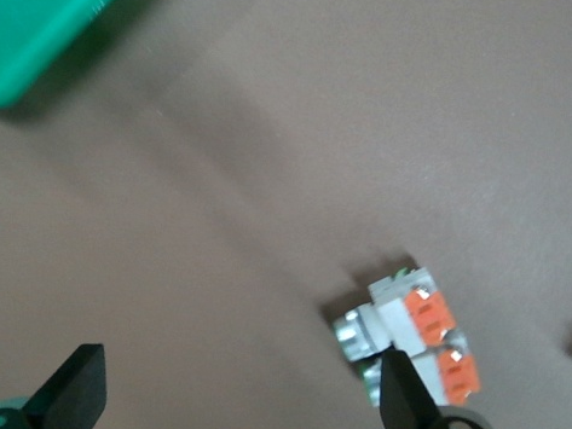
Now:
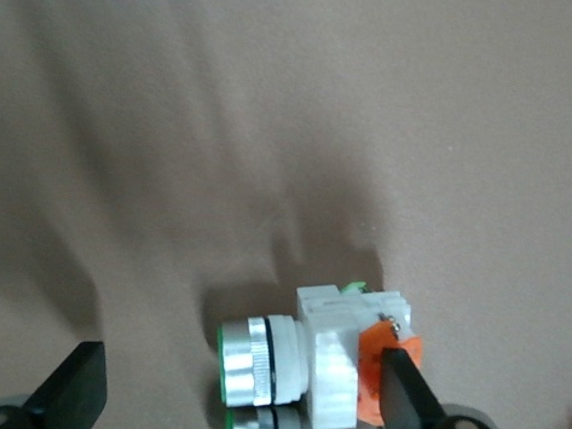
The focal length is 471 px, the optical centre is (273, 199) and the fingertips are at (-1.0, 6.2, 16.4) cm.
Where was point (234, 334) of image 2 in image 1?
[340, 323]
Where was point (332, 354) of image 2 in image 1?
[394, 315]
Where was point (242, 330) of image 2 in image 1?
[343, 320]
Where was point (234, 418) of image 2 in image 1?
[360, 367]
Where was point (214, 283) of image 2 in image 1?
[322, 300]
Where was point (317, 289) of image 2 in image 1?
[379, 282]
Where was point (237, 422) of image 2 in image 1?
[366, 368]
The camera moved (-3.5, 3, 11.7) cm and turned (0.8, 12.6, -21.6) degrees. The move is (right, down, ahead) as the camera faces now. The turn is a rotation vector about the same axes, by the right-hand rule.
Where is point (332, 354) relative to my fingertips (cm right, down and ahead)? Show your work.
Match in image 1: (394, 315)
Lens distortion: small
With the camera's turn undone = (394, 315) rotated by (-0.8, -12.6, 21.6) degrees = (240, 336)
Disparity in x = 240 - 332 = -92 px
Pixels from centre = 240 - 273 = -33 px
Depth = (focal length · move right - pixels from centre · move ahead) / disparity = (471 · (-3.5) - (-33) · 11.7) / (-92) = (-1648.5 - (-386.1)) / (-92) = -1262.4 / (-92) = 13.7 cm
Right of the camera = (x - centre x) · depth / focal length = (332 - 273) · 13.7 / 471 = 1.7 cm
Down from the camera = (y - centre y) · depth / focal length = (354 - 199) · 13.7 / 471 = 4.5 cm
From the fingertips = (right, down, depth) - fingertips = (1.7, 4.5, 13.7) - (-1.0, 6.2, 16.4) = (2.7, -1.7, -2.7) cm
Between the fingers? no
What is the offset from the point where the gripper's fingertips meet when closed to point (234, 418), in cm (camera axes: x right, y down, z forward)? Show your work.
Match in image 1: (360, 367)
Lens distortion: small
With the camera's turn undone = (360, 367) rotated by (-0.8, -12.6, 21.6) degrees = (189, 375)
Disparity in x = 189 - 234 = -45 px
Pixels from centre = 189 - 273 = -84 px
Depth = (focal length · move right - pixels from centre · move ahead) / disparity = (471 · (-3.5) - (-84) · 11.7) / (-45) = (-1648.5 - (-982.8)) / (-45) = -665.7 / (-45) = 14.8 cm
Right of the camera = (x - centre x) · depth / focal length = (234 - 273) · 14.8 / 471 = -1.2 cm
Down from the camera = (y - centre y) · depth / focal length = (418 - 199) · 14.8 / 471 = 6.9 cm
From the fingertips = (right, down, depth) - fingertips = (-1.2, 6.9, 14.8) - (-1.0, 6.2, 16.4) = (-0.2, 0.7, -1.6) cm
Between the fingers? yes
